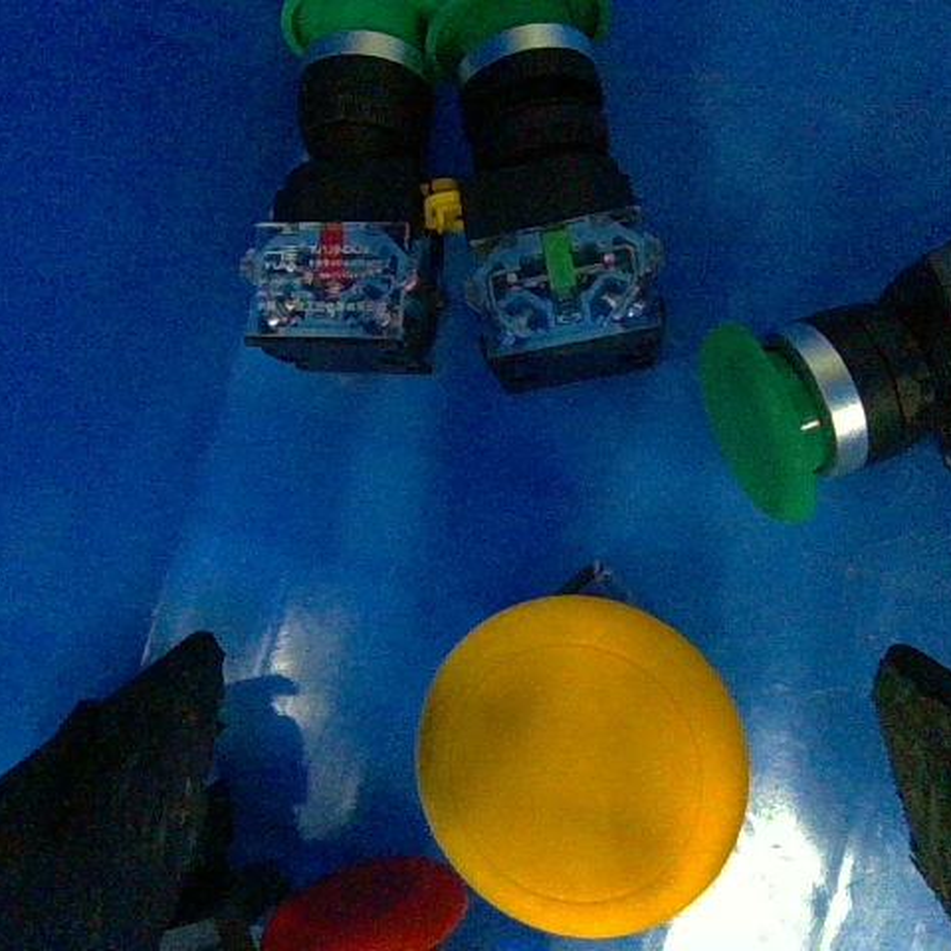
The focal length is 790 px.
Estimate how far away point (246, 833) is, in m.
0.171
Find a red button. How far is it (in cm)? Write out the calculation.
Position in the image: (367, 908)
Opposite edges: (282, 903), (466, 903)
Size in pixels = 466 − 282 = 184 px
Physical size ≈ 3.5 cm
Distance from the camera = focal length × physical size / size in pixels = 790 × 3.5 / 184 = 15.0 cm
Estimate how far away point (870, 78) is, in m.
0.165
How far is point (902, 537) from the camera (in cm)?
15.3
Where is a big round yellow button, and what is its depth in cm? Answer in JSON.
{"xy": [583, 771], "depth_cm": 8.8}
